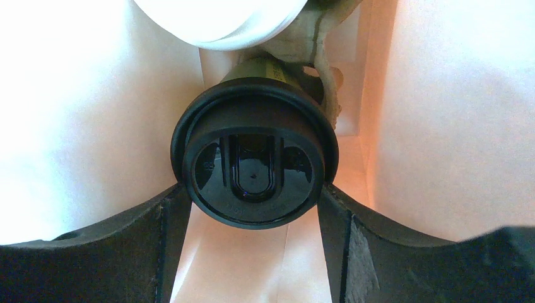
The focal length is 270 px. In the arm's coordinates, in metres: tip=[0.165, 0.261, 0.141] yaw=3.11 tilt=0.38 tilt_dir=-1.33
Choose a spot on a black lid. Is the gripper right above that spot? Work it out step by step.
Black lid: pixel (255, 146)
Where the gripper would land: (253, 186)
Gap right in the image ~ 0.002 m
Gap up in the image ~ 0.027 m
Image right, in the arm's axes = (cos(yaw), sin(yaw)) = (cos(3.11), sin(3.11)) = (-1.000, 0.032)
Image up, in the arm's axes = (-sin(yaw), cos(yaw)) = (-0.032, -1.000)
Move = gap right * image right + gap up * image up = 0.002 * (-1.000, 0.032) + 0.027 * (-0.032, -1.000) = (-0.003, -0.027) m
New position = tip + move = (0.165, 0.261) + (-0.003, -0.027) = (0.162, 0.234) m
Distance to move = sqrt((-0.003)**2 + (-0.027)**2) = 0.027 m
Lined up (within 0.02 m)? 0.027 >= 0.02, so no
